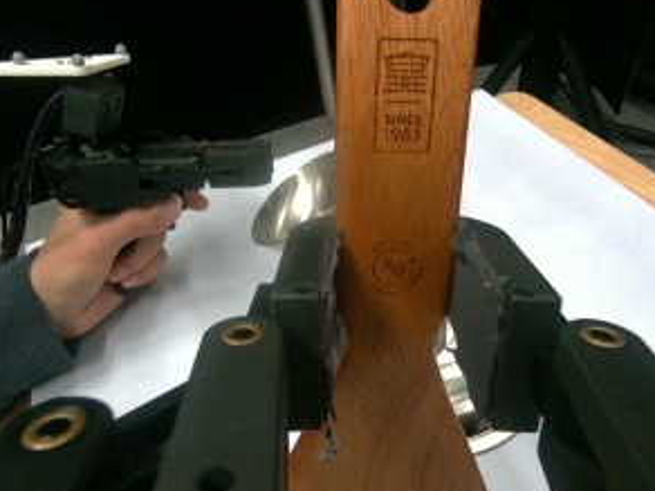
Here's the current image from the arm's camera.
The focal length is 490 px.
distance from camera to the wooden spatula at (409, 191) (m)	0.092
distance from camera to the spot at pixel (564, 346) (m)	0.069
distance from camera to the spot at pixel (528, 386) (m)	0.078
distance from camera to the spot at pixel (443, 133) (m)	0.089
